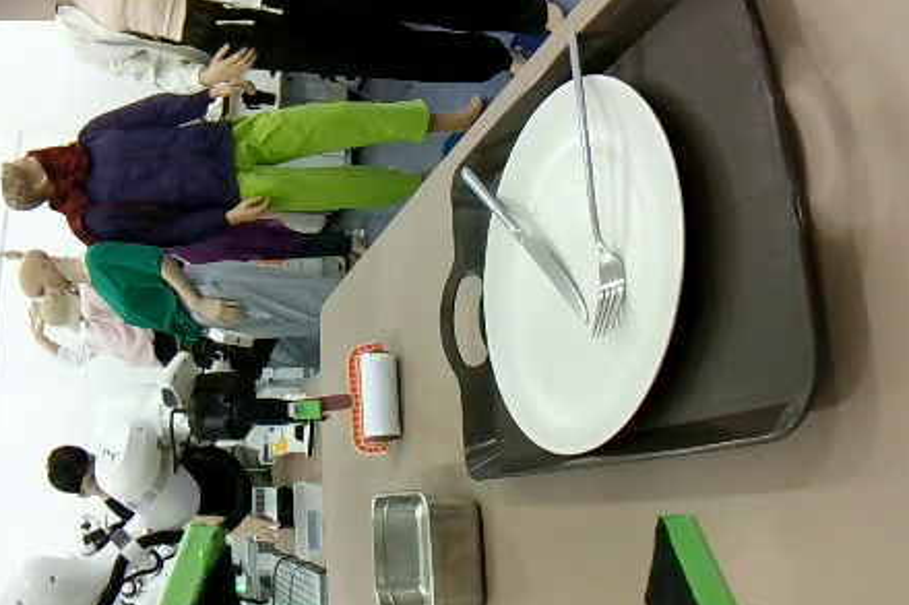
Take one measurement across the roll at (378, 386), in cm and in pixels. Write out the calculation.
Physical span ~ 10.3 cm
Edge pixels: (377, 351), (381, 438)
Apparent span = sqrt((381 - 377)**2 + (438 - 351)**2) = 87 px
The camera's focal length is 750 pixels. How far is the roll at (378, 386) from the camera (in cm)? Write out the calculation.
Distance from the camera = focal length * physical span / apparent span = 750 * 10.3 / 87 = 88.8 cm
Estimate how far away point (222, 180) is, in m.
2.422
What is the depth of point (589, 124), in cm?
49.8
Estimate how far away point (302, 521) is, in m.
2.173
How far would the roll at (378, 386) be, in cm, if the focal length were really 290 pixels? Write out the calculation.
Distance from the camera = focal length * physical span / apparent span = 290 * 10.3 / 87 = 34.3 cm
